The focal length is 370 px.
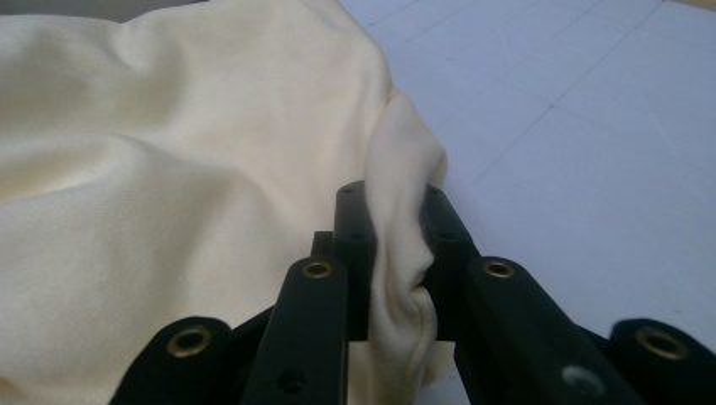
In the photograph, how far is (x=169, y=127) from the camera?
179 mm

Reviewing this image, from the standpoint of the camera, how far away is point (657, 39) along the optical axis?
0.694 ft

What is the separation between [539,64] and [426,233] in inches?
6.44

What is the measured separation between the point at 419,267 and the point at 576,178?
107 millimetres

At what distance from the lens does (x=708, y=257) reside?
128 millimetres

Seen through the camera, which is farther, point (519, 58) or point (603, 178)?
point (519, 58)

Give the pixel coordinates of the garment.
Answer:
(168, 194)

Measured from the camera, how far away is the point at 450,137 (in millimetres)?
166

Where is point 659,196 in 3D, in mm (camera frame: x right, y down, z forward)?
(120, -3, 144)

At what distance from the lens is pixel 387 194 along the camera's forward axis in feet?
0.31

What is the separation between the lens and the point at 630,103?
0.18 meters

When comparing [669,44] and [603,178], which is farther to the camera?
[669,44]

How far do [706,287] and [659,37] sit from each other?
0.544ft

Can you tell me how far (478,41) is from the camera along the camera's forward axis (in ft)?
0.70

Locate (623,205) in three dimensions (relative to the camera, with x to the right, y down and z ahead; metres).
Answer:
(0.104, 0.001, 0.141)

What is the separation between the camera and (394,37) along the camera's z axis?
219mm

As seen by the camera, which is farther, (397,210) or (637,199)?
(637,199)
